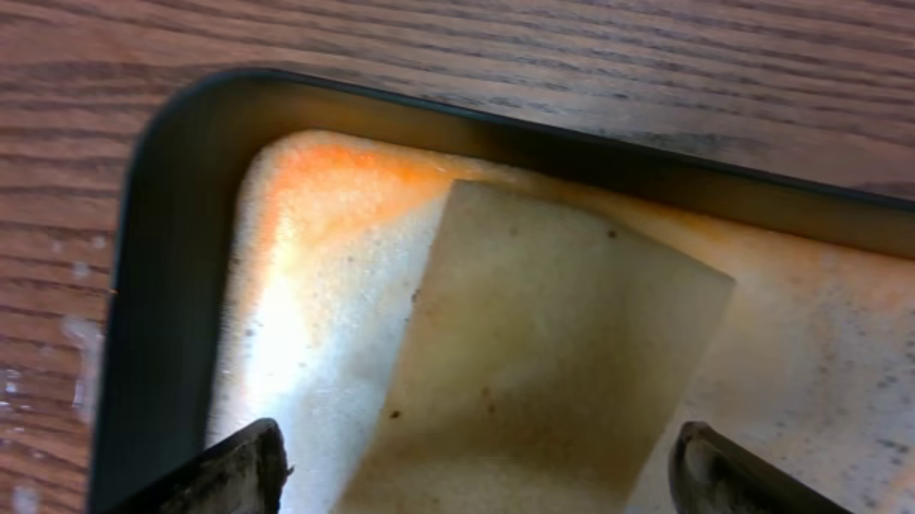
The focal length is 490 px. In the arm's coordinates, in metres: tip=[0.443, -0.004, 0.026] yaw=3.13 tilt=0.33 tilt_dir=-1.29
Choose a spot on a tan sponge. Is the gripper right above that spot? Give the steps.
Tan sponge: pixel (543, 361)
Where the gripper would land: (481, 418)
Gap right in the picture ≈ 0.013 m
Gap up in the picture ≈ 0.013 m
Picture right, in the arm's axes = (cos(yaw), sin(yaw)) = (cos(3.13), sin(3.13)) = (-1.000, 0.012)
Picture up, in the arm's axes = (-sin(yaw), cos(yaw)) = (-0.012, -1.000)
Move = gap right × picture right + gap up × picture up = 0.013 × (-1.000, 0.012) + 0.013 × (-0.012, -1.000) = (-0.013, -0.013) m
Goal = tip + move = (0.443, -0.004) + (-0.013, -0.013) = (0.430, -0.017) m
Distance to move = √((-0.013)² + (-0.013)²) = 0.018 m
Lined up (within 0.02 m)? 0.018 < 0.02, so yes
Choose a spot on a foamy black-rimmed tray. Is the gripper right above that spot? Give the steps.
Foamy black-rimmed tray: pixel (179, 226)
Where the gripper would land: (481, 418)
Gap right in the picture ≈ -0.061 m
Gap up in the picture ≈ 0.042 m
Picture right, in the arm's axes = (cos(yaw), sin(yaw)) = (cos(3.13), sin(3.13)) = (-1.000, 0.012)
Picture up, in the arm's axes = (-sin(yaw), cos(yaw)) = (-0.012, -1.000)
Move = gap right × picture right + gap up × picture up = -0.061 × (-1.000, 0.012) + 0.042 × (-0.012, -1.000) = (0.060, -0.043) m
Goal = tip + move = (0.443, -0.004) + (0.060, -0.043) = (0.503, -0.047) m
Distance to move = √(0.060² + (-0.043)²) = 0.074 m
Lined up (within 0.02 m)? 0.074 ≥ 0.02, so no
